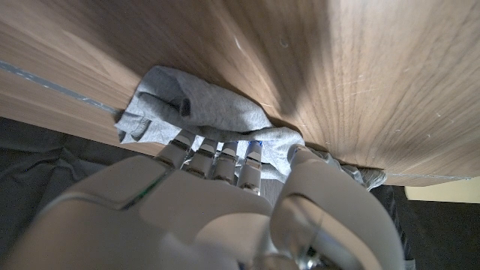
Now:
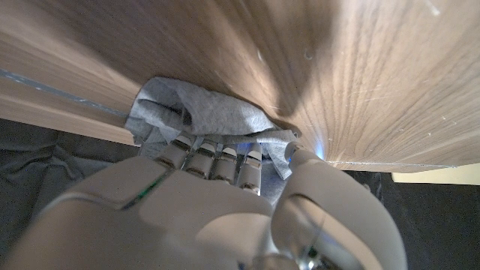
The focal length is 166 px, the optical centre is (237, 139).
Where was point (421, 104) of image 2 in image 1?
[410, 98]
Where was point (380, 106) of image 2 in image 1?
[368, 100]
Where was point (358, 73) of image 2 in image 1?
[336, 61]
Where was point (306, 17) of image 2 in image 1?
out of view
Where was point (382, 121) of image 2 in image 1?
[374, 118]
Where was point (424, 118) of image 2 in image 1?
[419, 116]
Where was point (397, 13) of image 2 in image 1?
out of view
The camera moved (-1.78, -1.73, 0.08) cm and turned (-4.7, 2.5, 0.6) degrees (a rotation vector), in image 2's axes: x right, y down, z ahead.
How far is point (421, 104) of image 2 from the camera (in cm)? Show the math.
In image 1: (410, 98)
Lens distortion: small
With the camera's turn undone = (410, 98) rotated by (4.7, -2.5, -0.6) degrees = (399, 84)
Shift in x = 399 - 421 = -22 px
Pixels from centre = 399 - 237 = 162 px
Depth = (focal length · move right - pixels from centre · move ahead) / shift = (166 · (-1.78) - 162 · 0.08) / (-22) = (-295.48 - 12.96) / (-22) = -308.44 / (-22) = 14.0 cm
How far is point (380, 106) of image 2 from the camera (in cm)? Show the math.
In image 1: (368, 100)
Lens distortion: small
With the camera's turn undone = (368, 100) rotated by (4.7, -2.5, -0.6) degrees = (359, 86)
Shift in x = 359 - 380 = -21 px
Pixels from centre = 359 - 237 = 122 px
Depth = (focal length · move right - pixels from centre · move ahead) / shift = (166 · (-1.78) - 122 · 0.08) / (-21) = (-295.48 - 9.76) / (-21) = -305.24 / (-21) = 14.5 cm
